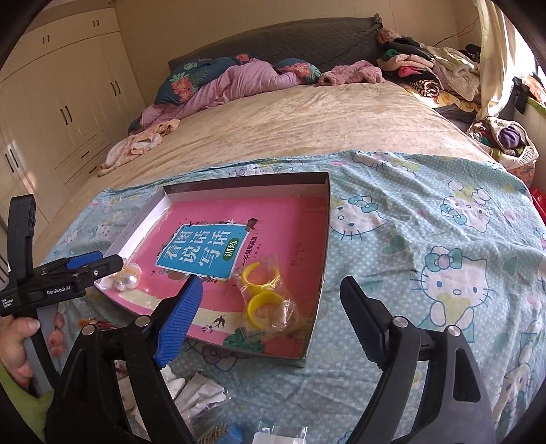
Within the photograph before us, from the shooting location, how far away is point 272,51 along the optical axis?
4.574 ft

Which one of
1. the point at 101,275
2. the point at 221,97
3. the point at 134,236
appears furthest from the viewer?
the point at 221,97

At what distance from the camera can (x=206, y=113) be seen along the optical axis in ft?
3.671

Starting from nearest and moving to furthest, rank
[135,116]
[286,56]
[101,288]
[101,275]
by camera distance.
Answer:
[101,275]
[101,288]
[286,56]
[135,116]

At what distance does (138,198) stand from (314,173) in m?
0.417

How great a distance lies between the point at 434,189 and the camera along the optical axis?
0.799 ft

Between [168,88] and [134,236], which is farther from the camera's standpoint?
[168,88]

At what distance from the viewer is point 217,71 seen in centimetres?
115.2

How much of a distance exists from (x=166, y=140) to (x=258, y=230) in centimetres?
89.5

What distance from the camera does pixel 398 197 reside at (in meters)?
0.249

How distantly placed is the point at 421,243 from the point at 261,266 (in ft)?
0.559

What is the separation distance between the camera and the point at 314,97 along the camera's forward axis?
809 mm

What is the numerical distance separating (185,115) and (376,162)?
55.08 inches

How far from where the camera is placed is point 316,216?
0.260 metres

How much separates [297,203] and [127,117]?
285.4 centimetres

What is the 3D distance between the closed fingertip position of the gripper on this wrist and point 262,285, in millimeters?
56

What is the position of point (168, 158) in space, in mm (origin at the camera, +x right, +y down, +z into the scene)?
(-331, -210, 594)

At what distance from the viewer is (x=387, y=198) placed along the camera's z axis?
0.245m

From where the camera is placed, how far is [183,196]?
358 mm

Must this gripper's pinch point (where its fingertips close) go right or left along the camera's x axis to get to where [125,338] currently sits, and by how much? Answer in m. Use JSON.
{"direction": "left", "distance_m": 0.057}

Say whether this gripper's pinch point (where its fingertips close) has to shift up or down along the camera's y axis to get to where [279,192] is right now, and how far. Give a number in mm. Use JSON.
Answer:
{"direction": "up", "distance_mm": 83}

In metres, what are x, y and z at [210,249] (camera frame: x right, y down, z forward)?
(-0.076, 0.031, 0.252)

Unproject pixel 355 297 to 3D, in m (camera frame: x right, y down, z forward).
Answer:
(0.039, 0.034, 0.089)

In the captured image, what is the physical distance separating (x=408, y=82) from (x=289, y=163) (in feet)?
4.434

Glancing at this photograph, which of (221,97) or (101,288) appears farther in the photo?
(221,97)

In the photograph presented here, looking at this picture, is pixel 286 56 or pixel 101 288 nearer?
pixel 101 288

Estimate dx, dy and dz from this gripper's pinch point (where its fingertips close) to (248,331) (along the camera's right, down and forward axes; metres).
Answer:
(-0.021, 0.059, 0.040)
